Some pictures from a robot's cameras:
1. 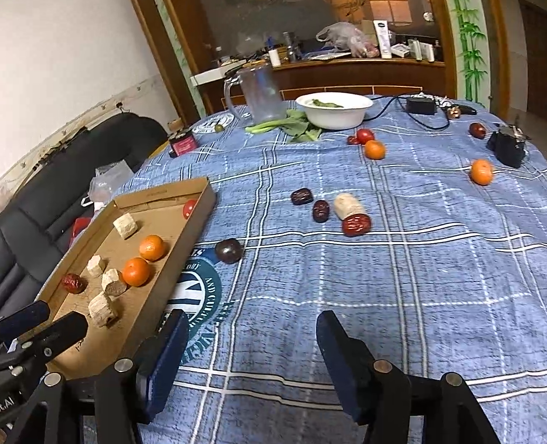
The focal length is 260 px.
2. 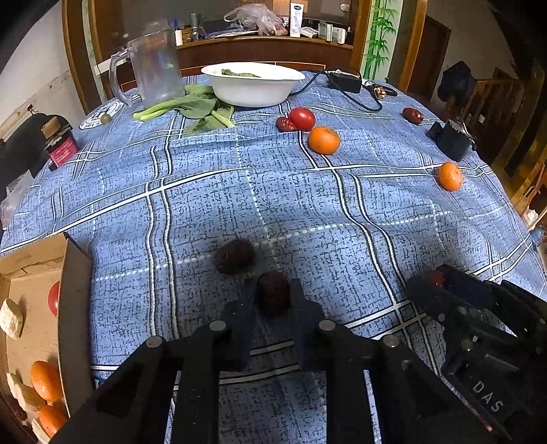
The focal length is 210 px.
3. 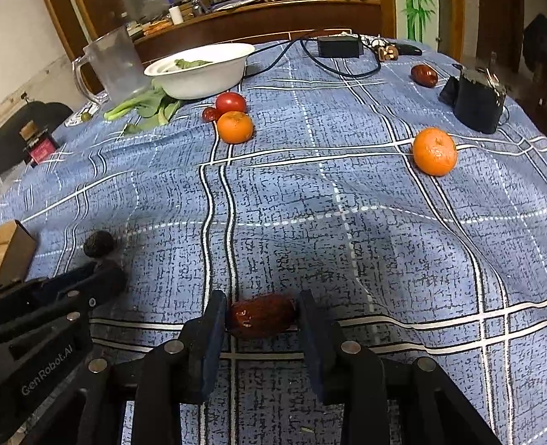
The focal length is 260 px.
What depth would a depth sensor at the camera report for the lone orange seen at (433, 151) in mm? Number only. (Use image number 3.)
153
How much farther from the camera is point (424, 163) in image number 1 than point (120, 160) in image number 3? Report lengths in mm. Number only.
102
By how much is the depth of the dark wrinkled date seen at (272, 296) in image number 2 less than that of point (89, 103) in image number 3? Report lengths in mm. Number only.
349
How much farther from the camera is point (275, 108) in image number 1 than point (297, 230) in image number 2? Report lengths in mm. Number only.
394
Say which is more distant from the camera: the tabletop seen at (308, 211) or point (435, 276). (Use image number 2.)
tabletop seen at (308, 211)
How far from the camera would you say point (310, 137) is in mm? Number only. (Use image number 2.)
203
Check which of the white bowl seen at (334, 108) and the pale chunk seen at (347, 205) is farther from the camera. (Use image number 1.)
white bowl
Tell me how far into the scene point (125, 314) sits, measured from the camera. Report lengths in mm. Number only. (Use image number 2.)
109
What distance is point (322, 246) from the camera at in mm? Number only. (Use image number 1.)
256
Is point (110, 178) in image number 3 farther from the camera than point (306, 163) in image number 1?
Nope.
